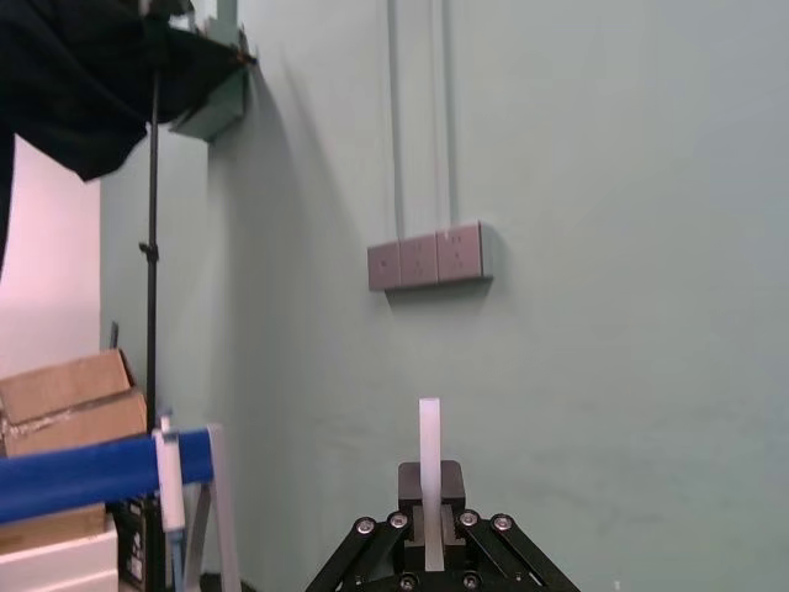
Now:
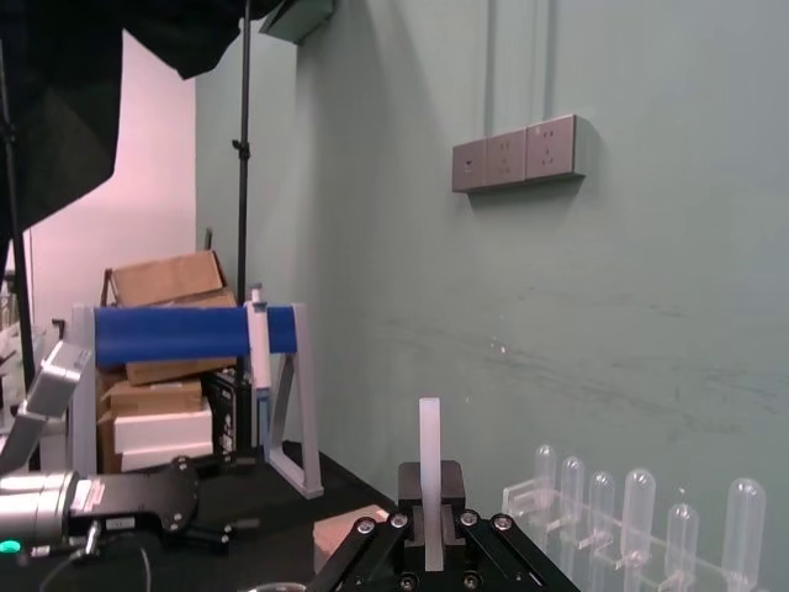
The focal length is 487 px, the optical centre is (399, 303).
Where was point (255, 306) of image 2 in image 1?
[165, 437]
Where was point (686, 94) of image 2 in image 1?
[573, 206]
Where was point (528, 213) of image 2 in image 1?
[444, 312]
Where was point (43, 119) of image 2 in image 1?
out of view
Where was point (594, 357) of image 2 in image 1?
[519, 452]
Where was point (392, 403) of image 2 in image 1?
[321, 509]
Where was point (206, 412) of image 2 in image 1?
[110, 533]
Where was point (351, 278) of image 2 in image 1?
[272, 375]
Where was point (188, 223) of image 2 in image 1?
[91, 318]
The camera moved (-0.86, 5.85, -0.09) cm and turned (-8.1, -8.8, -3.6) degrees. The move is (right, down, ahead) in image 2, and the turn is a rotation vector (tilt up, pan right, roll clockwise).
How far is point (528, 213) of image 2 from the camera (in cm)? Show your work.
Match in image 1: (444, 312)
Lens distortion: small
With the camera's turn undone = (444, 312) rotated by (8.1, 8.8, 3.6) degrees = (523, 247)
Shift in y = 247 − 213 = 34 px
Pixels from centre = 247 − 303 = -56 px
Depth = (focal length × move down − pixels from centre × move ahead) / shift = (487 × 5.85 − (-56) × (-0.09)) / 34 = (2848.95 − 5.04) / 34 = 2843.91 / 34 = 83.6 cm
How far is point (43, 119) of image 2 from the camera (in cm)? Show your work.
Match in image 1: out of view, so can't triangulate
Estimated depth ≈ 108.0 cm
